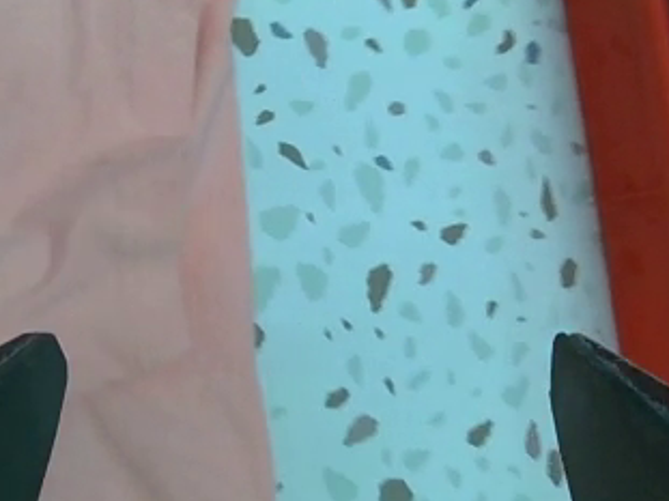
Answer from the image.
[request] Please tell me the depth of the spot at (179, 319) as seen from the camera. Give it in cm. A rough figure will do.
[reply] 36
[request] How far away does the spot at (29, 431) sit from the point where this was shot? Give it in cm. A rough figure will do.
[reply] 13
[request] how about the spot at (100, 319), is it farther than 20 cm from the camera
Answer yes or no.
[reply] Yes.
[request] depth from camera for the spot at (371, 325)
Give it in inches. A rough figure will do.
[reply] 16
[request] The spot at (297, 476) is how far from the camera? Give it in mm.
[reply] 384
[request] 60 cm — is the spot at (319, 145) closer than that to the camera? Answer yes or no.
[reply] Yes.
